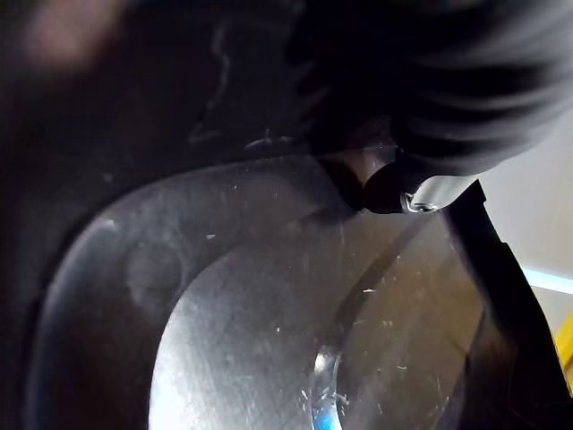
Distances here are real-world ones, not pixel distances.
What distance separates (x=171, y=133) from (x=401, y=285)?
0.11m

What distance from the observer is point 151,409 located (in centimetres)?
6.5

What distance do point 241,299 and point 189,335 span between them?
0.02 m

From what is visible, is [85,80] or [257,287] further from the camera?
[257,287]

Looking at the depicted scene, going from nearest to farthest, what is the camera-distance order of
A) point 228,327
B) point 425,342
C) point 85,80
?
point 85,80 → point 228,327 → point 425,342

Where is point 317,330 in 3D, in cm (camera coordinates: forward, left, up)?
(9.2, -0.8, -3.6)

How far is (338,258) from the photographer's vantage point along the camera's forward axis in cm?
10.1

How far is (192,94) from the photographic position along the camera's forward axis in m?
0.06

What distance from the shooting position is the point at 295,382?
85 millimetres

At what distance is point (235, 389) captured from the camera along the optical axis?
7.5 cm

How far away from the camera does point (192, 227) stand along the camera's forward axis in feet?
0.24

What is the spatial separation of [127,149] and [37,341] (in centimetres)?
4.4

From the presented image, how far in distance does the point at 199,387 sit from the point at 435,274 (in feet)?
0.41

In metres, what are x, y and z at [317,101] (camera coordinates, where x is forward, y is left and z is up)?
(0.078, -0.007, 0.035)

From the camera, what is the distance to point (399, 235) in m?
0.12

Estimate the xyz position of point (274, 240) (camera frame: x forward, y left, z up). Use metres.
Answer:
(0.087, 0.006, -0.005)

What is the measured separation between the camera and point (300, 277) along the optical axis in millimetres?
90

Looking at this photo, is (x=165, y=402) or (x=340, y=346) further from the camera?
(x=340, y=346)

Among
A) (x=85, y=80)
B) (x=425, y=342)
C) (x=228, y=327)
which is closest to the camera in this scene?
(x=85, y=80)

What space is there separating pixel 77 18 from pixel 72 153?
0.03 m

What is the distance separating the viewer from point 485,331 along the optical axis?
0.16 metres

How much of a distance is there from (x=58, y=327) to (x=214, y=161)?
52mm

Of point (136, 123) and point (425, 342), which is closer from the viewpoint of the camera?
point (136, 123)
